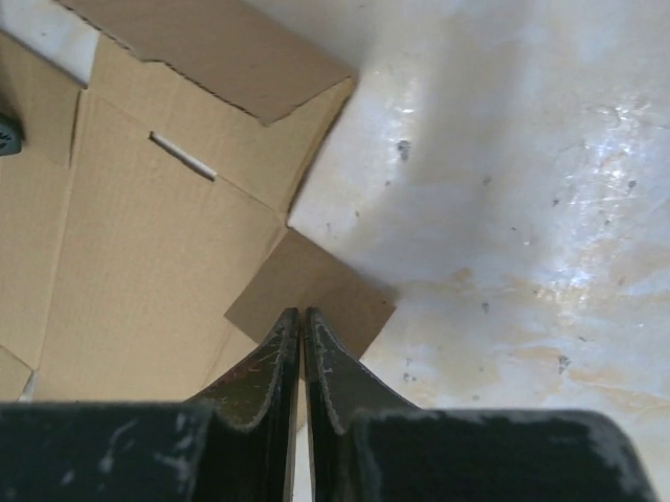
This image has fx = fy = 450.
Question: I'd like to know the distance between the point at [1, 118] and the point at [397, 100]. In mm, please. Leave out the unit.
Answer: 156

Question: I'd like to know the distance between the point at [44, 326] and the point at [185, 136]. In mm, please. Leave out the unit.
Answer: 149

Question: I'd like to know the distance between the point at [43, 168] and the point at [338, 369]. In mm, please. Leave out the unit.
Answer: 171

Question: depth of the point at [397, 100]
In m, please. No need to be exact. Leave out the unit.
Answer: 0.13

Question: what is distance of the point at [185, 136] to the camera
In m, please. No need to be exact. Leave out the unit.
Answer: 0.16

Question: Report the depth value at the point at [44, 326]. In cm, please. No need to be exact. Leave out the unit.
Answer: 23

